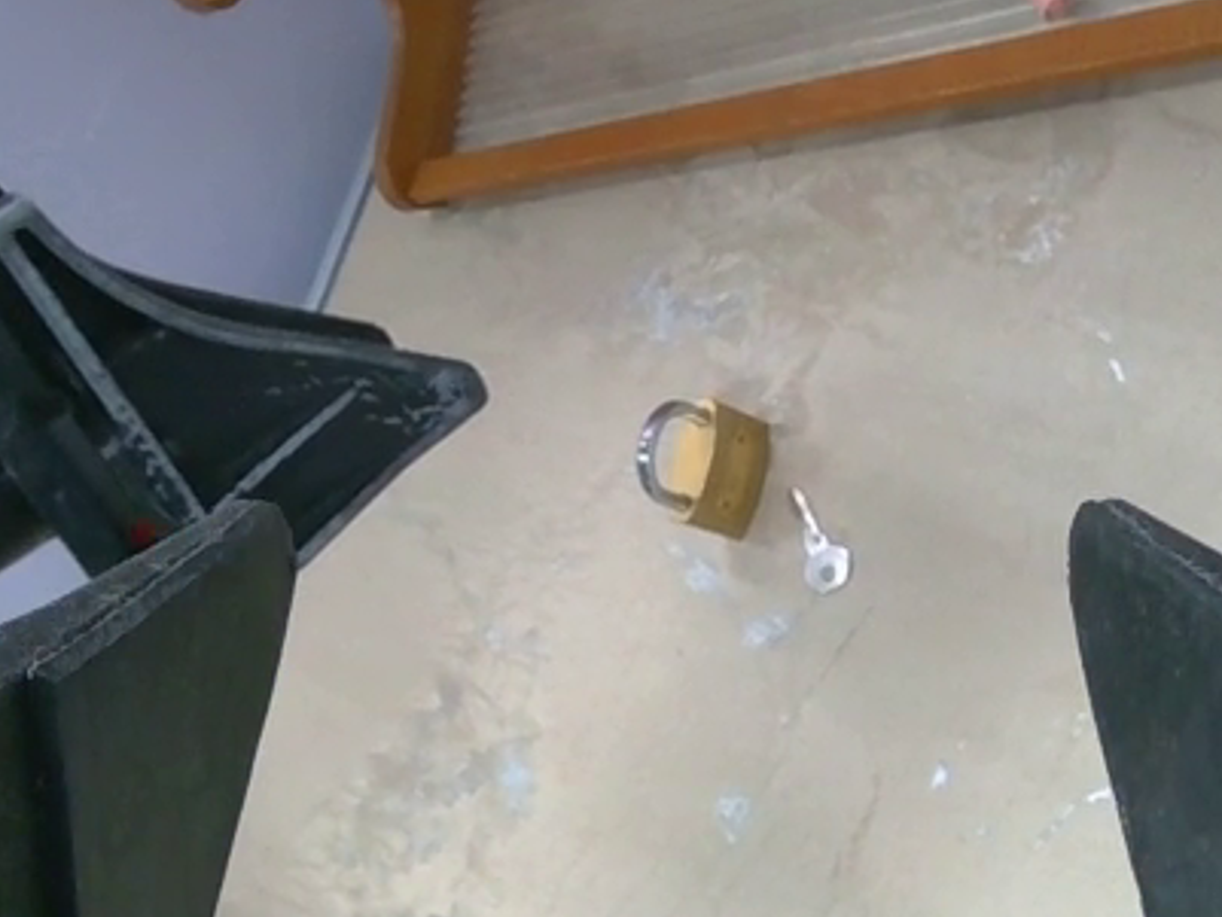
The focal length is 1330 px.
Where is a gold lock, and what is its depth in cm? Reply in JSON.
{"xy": [699, 470], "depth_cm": 49.4}
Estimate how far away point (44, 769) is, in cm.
9.3
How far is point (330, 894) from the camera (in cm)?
60.0
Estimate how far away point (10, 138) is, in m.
0.625
